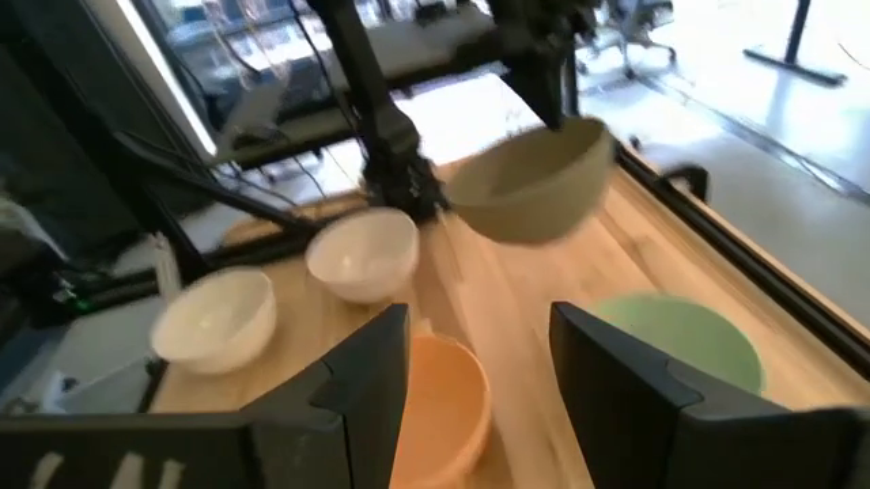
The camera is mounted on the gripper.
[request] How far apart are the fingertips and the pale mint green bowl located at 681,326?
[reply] 370 mm.
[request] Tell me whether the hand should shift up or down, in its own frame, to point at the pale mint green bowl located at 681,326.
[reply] Down.
